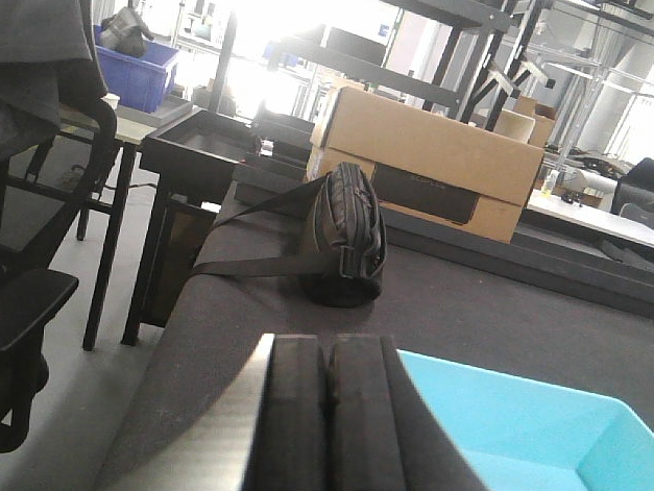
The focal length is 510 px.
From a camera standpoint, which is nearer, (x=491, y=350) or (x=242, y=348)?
(x=242, y=348)

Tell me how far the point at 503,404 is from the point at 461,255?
0.56 meters

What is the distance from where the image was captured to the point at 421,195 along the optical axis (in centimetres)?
118.7

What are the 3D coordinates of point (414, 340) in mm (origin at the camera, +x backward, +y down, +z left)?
(-754, 136, -125)

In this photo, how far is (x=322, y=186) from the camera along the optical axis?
95.1cm

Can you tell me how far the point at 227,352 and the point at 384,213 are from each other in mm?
557

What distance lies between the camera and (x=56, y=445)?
49.79 inches

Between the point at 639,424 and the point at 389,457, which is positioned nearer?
the point at 389,457

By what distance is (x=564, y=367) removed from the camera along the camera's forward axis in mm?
808

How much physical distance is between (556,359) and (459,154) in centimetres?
51.5

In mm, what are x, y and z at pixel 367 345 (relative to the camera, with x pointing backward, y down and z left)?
(-104, 20, -8)

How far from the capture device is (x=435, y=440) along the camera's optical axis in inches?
3.25

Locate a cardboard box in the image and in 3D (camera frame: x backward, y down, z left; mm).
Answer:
(435, 161), at (-1168, -191, -244)

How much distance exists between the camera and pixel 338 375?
0.314 feet

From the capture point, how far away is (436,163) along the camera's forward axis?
1170mm

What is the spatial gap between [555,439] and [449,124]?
2.438 feet

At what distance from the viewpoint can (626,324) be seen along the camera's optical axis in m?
1.04

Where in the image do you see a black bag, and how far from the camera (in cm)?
[341, 239], 79.0 cm

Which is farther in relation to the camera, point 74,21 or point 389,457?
point 74,21
